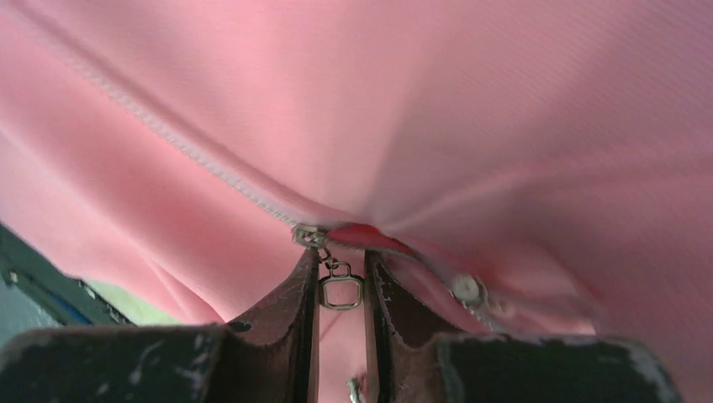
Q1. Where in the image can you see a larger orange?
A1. I can't find the larger orange in this picture.

